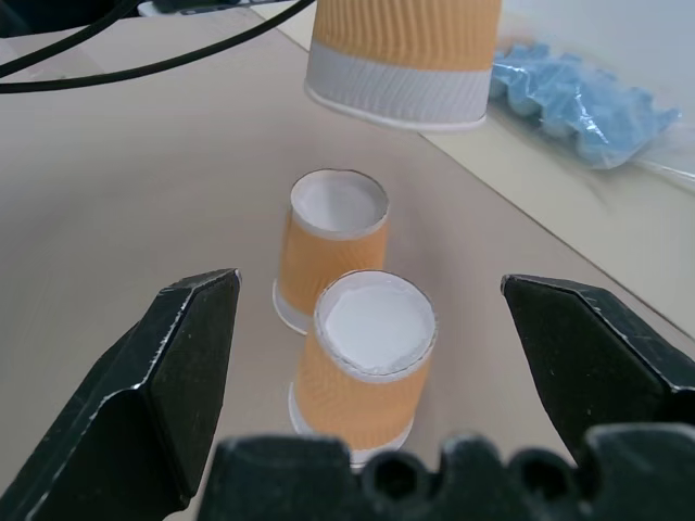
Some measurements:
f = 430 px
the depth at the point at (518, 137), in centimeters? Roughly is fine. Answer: 45
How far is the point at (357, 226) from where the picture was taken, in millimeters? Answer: 222
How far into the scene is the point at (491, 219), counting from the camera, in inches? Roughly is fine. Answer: 14
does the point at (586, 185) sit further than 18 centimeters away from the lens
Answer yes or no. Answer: yes
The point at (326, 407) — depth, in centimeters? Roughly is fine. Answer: 19
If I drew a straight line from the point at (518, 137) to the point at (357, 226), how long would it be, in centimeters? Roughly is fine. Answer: 31
